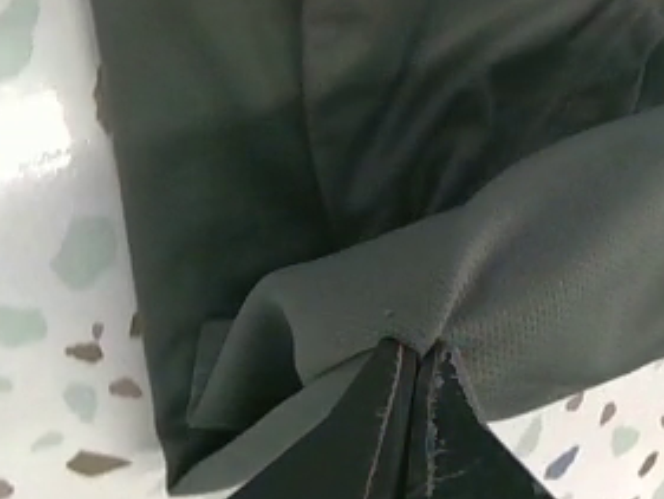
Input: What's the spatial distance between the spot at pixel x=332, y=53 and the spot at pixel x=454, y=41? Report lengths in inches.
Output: 1.6 in
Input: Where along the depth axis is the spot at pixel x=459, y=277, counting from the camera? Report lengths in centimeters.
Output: 14.6 cm
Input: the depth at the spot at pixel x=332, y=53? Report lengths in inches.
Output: 10.0 in
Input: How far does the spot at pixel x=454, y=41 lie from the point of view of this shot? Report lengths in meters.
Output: 0.273 m
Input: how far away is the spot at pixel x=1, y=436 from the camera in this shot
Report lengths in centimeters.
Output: 26.7 cm
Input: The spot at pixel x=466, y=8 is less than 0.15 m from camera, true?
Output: nope
